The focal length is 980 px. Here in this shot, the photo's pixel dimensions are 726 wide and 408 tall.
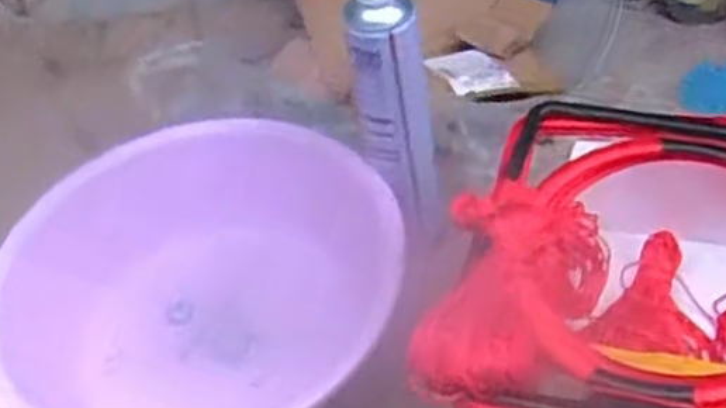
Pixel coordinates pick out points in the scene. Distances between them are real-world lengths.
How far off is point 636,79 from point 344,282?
44.2cm

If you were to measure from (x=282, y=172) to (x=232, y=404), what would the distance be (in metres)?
0.239

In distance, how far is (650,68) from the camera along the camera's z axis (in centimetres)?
117.3

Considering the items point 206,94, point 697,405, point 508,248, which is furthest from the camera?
point 206,94

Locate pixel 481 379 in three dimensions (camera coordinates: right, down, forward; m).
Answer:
(0.088, 0.129, 0.725)

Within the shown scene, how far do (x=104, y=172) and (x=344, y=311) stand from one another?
0.279 metres

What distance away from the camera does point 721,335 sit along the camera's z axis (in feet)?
2.915

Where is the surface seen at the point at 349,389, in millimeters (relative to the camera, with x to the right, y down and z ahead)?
(-11, 172, 936)

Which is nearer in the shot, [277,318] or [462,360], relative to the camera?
[462,360]

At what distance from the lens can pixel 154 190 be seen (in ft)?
3.433

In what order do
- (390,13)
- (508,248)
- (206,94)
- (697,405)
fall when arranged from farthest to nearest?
(206,94) → (390,13) → (508,248) → (697,405)

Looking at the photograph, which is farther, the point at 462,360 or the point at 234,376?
the point at 234,376

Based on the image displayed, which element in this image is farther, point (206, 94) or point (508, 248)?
point (206, 94)

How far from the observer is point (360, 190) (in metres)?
1.040

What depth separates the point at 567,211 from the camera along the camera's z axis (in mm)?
840

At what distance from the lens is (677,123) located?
2.972 ft

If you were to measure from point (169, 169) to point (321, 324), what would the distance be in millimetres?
224

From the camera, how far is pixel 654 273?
92.4 centimetres

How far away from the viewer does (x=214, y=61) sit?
3.802 ft

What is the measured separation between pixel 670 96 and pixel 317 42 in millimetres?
451

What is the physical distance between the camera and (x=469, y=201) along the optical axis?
33.38 inches

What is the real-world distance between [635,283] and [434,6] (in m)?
0.538

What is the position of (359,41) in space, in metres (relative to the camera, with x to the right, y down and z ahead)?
(-0.003, -0.145, 0.883)
